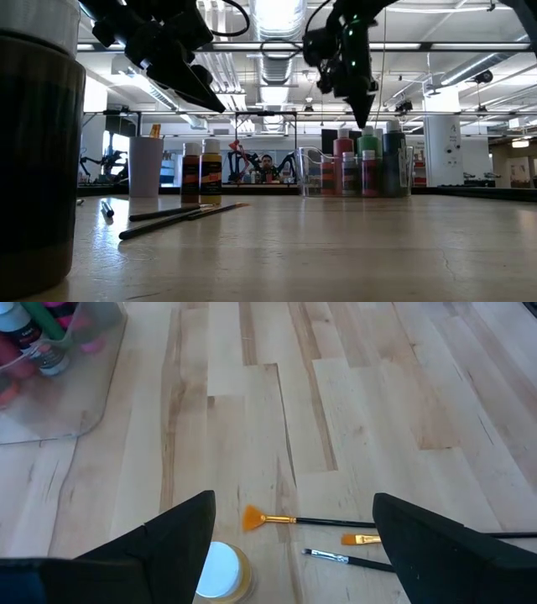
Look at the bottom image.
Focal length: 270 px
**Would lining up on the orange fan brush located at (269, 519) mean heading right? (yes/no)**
no

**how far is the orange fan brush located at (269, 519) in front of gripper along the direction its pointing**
approx. 11.5cm

